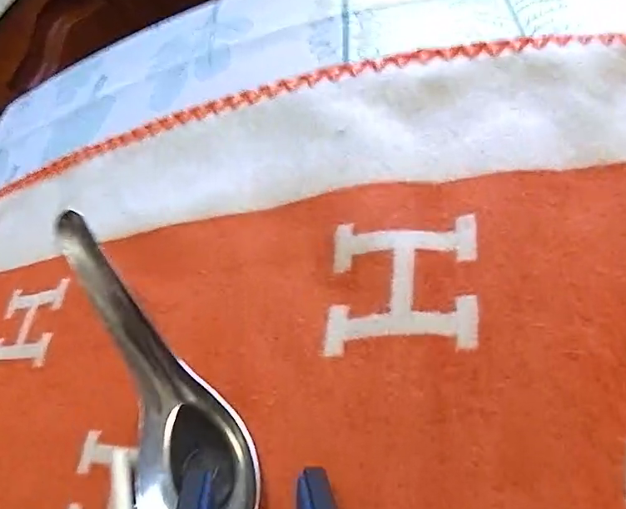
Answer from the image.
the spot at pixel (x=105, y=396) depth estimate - 16.9 cm
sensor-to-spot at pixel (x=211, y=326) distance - 16.7 cm
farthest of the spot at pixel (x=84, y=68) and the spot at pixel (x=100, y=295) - the spot at pixel (x=84, y=68)
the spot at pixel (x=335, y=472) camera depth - 12.5 cm
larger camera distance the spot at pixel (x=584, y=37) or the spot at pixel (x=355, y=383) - the spot at pixel (x=584, y=37)
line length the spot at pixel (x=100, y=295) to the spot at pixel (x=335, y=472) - 9.2 cm
